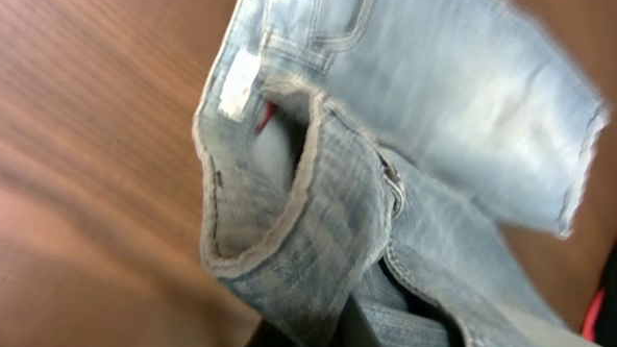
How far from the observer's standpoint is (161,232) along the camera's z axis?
0.231 metres

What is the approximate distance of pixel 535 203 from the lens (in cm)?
42.5

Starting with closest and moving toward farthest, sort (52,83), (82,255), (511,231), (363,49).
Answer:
(52,83) → (82,255) → (363,49) → (511,231)

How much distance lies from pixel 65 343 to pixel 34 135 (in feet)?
0.429

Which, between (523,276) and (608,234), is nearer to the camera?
(523,276)

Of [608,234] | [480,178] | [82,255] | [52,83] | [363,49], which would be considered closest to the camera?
[52,83]

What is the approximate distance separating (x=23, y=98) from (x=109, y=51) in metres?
0.051

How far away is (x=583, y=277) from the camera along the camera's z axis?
1.770 ft

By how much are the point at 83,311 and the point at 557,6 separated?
0.548 m

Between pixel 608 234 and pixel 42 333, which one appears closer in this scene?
pixel 42 333

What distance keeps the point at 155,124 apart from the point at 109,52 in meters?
0.048

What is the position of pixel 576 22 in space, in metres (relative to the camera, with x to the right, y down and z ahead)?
(0.337, -0.190, 0.411)

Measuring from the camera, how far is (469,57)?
331 mm

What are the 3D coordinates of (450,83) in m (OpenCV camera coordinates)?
(0.139, -0.087, 0.325)

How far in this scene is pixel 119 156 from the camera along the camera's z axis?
0.696 ft

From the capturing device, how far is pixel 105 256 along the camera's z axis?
0.714ft

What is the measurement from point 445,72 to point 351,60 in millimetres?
107

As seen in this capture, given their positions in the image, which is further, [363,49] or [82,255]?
[363,49]

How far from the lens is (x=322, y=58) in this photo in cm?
26.1

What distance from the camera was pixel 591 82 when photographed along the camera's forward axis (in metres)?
0.450

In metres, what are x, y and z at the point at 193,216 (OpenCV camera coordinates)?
(-0.080, 0.030, 0.238)

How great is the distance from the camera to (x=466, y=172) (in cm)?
35.7

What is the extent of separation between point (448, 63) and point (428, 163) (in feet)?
0.320
